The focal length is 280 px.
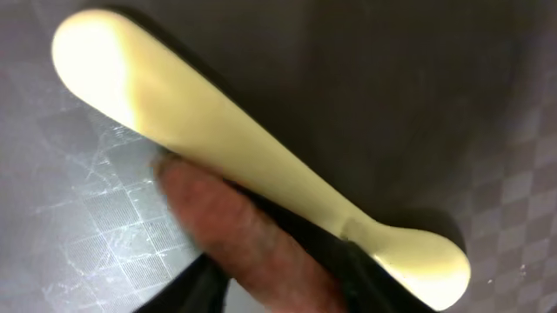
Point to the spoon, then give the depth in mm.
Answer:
(225, 149), 79 mm

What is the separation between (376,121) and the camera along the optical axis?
0.089 metres

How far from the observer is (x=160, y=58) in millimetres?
69

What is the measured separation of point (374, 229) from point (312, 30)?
0.223ft

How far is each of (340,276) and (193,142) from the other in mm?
57

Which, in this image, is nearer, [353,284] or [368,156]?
[353,284]

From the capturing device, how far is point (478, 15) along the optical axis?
0.083 meters

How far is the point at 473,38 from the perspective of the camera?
0.085m

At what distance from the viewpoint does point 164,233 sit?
0.091 meters

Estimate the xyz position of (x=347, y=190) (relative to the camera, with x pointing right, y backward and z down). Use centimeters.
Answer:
(2.3, -9.7, 1.2)

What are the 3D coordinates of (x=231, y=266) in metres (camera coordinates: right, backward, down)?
(-0.013, -0.078, 0.030)

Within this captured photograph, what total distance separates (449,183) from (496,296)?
0.073 metres

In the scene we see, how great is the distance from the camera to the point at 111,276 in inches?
3.71

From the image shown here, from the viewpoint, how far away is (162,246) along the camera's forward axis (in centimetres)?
9.3

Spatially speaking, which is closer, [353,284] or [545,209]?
[353,284]

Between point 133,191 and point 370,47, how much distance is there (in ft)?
0.269

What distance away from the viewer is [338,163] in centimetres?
9.2

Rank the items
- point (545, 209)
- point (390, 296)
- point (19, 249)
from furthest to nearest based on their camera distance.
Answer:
1. point (545, 209)
2. point (19, 249)
3. point (390, 296)
